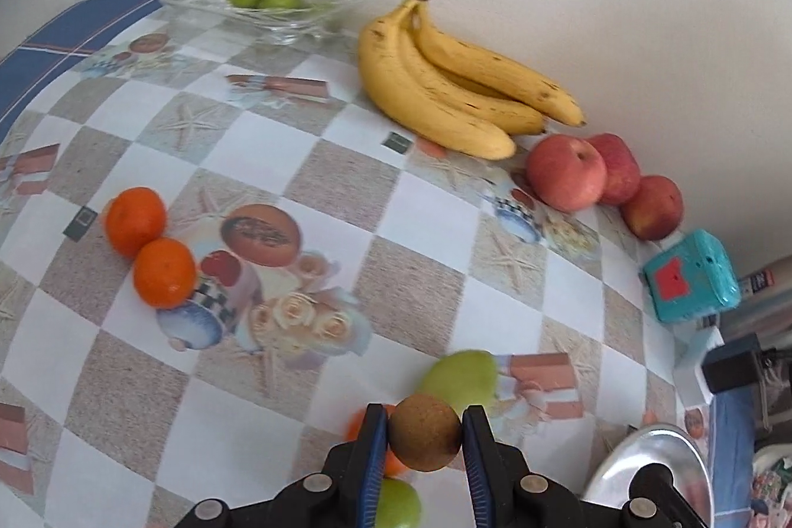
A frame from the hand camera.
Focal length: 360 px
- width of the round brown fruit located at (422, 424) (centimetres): 2.6
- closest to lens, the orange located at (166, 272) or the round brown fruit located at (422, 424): round brown fruit
